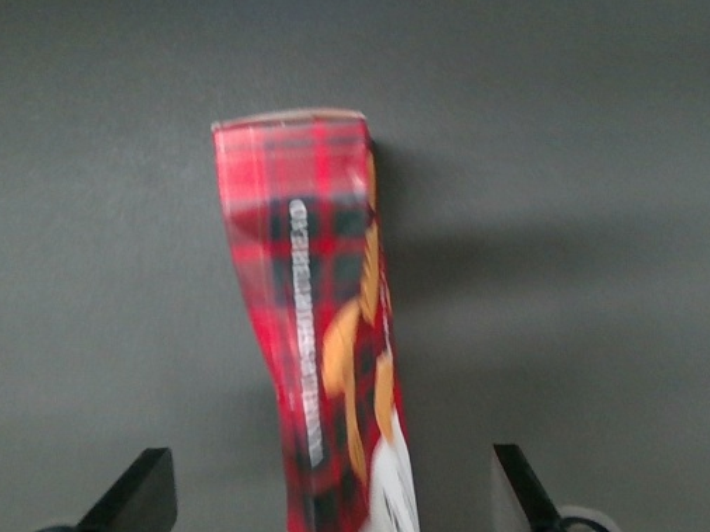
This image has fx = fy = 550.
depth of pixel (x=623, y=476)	0.263 meters
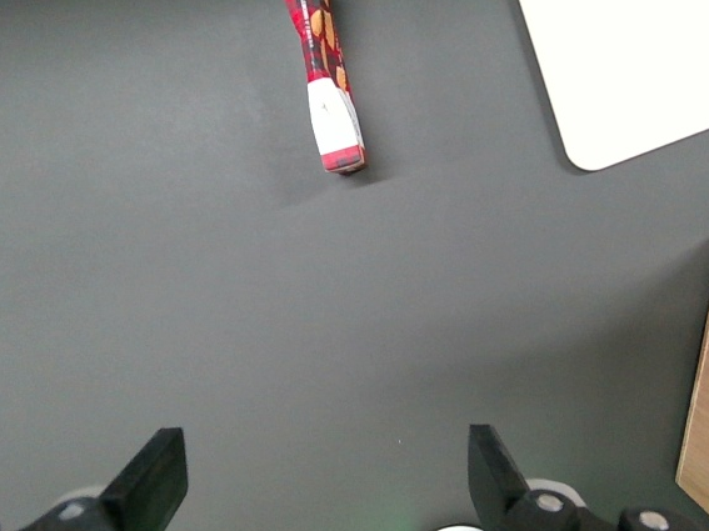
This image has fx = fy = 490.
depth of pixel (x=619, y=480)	0.667 meters
